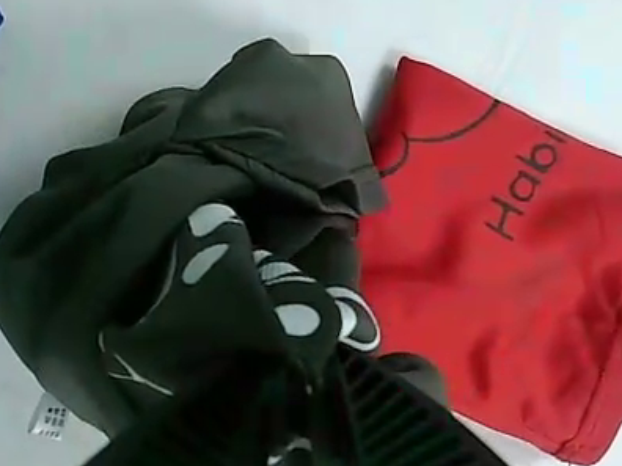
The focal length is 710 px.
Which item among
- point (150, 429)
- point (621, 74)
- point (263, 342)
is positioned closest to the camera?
point (150, 429)

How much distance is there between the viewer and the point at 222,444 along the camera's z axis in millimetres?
104

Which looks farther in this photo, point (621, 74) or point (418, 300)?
point (621, 74)

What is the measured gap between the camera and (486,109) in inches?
12.52

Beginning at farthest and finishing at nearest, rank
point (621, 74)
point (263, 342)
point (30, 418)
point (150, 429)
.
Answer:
point (621, 74) → point (30, 418) → point (263, 342) → point (150, 429)

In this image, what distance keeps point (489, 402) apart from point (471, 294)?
1.85 inches

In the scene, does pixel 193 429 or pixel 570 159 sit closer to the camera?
pixel 193 429

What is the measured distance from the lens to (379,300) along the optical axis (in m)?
0.294

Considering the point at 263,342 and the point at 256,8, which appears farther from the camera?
the point at 256,8

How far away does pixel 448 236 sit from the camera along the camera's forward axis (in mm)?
311

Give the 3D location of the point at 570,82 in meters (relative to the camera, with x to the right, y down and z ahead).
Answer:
(0.127, -0.074, 0.350)

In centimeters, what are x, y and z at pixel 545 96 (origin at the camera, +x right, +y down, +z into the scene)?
(11.4, -6.6, 34.6)

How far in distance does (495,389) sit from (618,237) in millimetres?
91

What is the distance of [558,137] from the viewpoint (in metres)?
0.324

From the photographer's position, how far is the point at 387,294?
296 mm

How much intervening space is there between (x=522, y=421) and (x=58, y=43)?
25.1 centimetres

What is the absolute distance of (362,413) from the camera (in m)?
0.111

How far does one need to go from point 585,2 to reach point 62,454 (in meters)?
0.317

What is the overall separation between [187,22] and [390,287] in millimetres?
141

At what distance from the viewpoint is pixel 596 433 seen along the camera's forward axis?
1.021ft

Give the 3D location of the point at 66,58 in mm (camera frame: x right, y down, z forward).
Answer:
(-98, -70, 292)

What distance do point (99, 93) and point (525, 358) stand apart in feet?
0.697

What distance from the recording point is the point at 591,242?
1.060 feet
